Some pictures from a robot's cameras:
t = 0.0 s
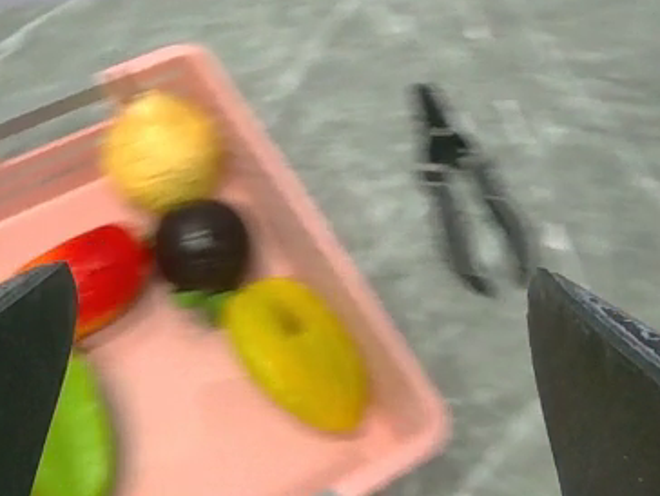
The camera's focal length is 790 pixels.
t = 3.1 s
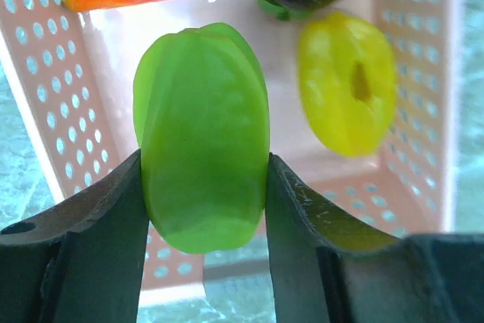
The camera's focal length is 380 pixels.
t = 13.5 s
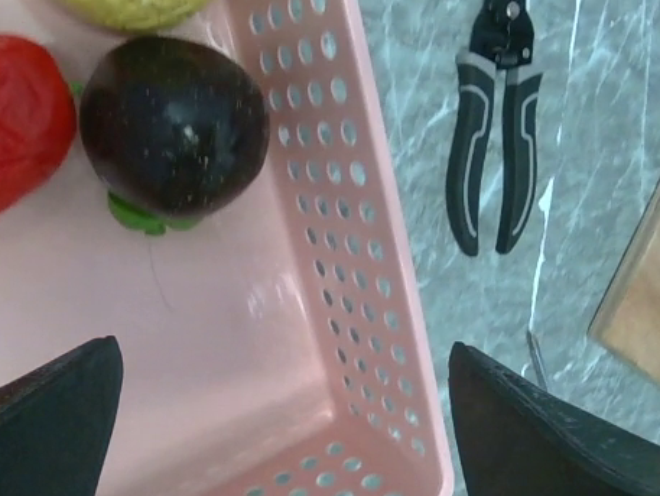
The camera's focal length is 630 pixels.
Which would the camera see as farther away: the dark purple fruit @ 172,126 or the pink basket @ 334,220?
the pink basket
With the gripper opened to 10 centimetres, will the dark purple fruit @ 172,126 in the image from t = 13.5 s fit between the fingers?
yes
